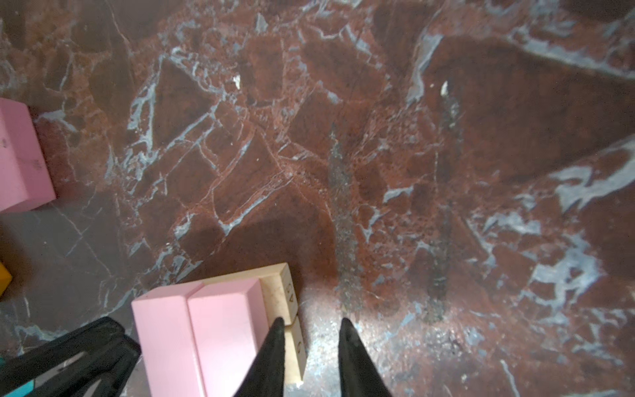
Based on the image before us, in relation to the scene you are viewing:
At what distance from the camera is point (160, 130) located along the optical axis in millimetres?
130

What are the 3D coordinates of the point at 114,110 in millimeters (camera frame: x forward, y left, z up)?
(135, 117, 51)

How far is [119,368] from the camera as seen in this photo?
106mm

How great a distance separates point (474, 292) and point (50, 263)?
25.8cm

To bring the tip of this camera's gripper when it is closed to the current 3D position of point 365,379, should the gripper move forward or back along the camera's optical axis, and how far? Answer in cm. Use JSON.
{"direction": "back", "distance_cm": 3.2}

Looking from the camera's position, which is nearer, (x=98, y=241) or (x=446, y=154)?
(x=446, y=154)

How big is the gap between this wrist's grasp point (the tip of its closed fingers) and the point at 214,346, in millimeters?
43

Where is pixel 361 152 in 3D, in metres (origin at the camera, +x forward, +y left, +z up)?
(0.111, -0.026, 0.022)

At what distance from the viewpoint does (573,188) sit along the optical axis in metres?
0.097

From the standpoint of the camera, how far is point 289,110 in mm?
116

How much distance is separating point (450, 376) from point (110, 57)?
0.817 feet

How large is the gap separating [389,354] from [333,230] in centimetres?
6.6

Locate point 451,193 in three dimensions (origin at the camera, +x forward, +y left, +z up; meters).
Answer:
(0.106, -0.067, 0.003)

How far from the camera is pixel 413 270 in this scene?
11.1cm

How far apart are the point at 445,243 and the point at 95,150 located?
20.7cm

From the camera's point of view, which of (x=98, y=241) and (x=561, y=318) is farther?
(x=98, y=241)

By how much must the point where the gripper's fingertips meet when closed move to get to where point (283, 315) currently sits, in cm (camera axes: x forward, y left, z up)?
(1.3, 1.2, -0.1)

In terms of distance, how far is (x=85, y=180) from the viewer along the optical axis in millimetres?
142

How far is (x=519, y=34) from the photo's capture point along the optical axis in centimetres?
9.7

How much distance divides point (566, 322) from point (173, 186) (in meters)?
0.206

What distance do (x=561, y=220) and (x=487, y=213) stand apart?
0.029 metres

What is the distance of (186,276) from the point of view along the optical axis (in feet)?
0.438

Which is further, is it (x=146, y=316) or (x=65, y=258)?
(x=65, y=258)

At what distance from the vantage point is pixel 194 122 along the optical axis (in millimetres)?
126

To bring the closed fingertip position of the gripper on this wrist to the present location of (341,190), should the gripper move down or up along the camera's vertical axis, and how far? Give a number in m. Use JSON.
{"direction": "up", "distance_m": 0.055}
